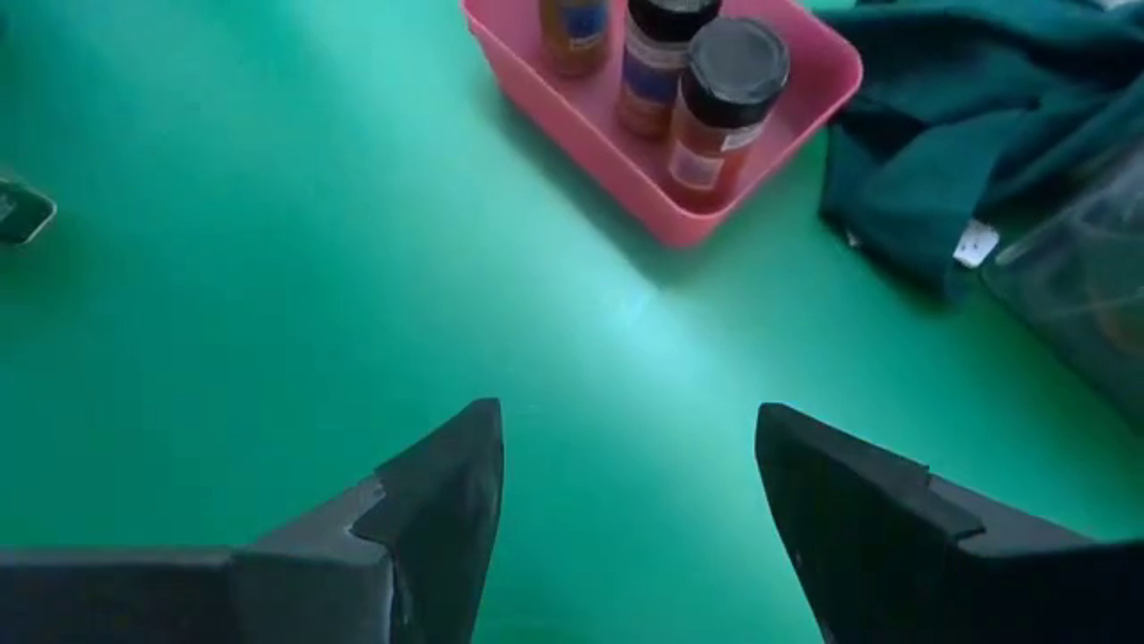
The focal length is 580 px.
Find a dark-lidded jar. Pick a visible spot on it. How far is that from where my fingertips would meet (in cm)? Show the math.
Where the fingertips would meet: at (634, 423), depth ≈ 10.9 cm
Dark-lidded jar: at (733, 81), depth ≈ 24.3 cm
Forward = object depth − fingertip depth = 24.3 − 10.9 = 13.4 cm
Right of the fingertips ≈ 5.5 cm
Down from the fingertips ≈ -12.1 cm
Straight-line distance = √(forward² + right² + down²) = √(13.4² + 5.5² + (-12.1)²) = 18.9 cm
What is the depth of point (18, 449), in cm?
32.3
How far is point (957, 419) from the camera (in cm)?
31.6
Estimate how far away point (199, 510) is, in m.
0.314
